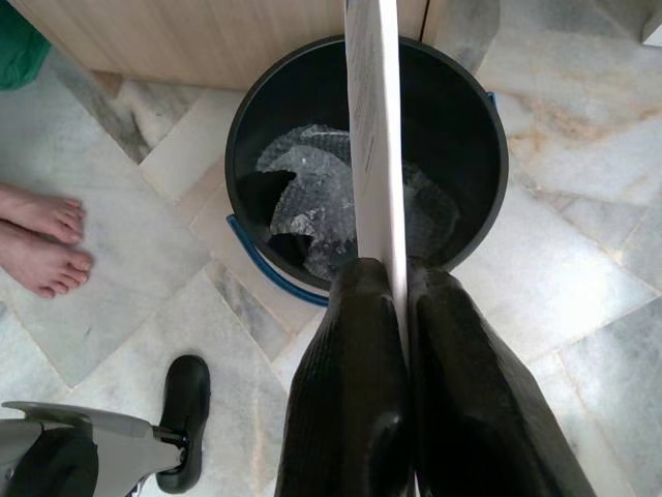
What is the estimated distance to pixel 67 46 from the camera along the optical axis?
64.6 cm

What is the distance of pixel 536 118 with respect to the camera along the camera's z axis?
71.5cm

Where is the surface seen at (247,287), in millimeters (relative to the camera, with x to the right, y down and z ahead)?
(-136, 75, 691)

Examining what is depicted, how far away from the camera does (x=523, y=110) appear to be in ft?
2.359

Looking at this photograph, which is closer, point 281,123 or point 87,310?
point 281,123

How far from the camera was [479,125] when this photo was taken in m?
0.454

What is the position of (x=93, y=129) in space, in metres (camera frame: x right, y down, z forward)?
(-0.445, -0.210, 0.782)

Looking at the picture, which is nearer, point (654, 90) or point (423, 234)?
point (423, 234)

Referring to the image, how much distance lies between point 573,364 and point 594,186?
0.958 feet

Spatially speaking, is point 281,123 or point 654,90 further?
point 654,90

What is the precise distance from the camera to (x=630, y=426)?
617mm

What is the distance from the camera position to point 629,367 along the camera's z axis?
632 mm

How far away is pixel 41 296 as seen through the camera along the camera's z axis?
0.713 meters

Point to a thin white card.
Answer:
(374, 155)

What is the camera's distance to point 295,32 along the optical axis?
0.508 m

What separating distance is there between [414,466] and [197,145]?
0.765 meters

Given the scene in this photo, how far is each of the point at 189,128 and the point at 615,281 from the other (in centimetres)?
76.7

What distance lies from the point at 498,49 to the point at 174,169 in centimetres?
61.8
